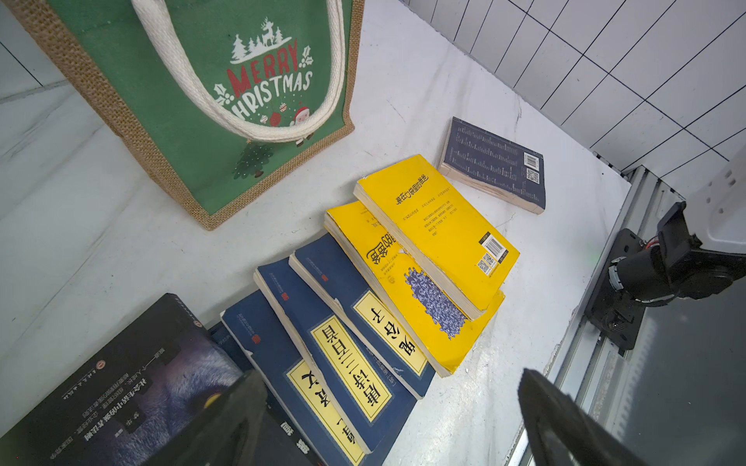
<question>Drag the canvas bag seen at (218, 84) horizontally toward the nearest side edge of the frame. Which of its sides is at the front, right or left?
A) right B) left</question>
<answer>B</answer>
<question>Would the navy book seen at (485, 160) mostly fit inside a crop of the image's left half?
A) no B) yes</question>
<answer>A</answer>
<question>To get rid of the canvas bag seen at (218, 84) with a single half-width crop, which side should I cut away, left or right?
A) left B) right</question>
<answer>A</answer>
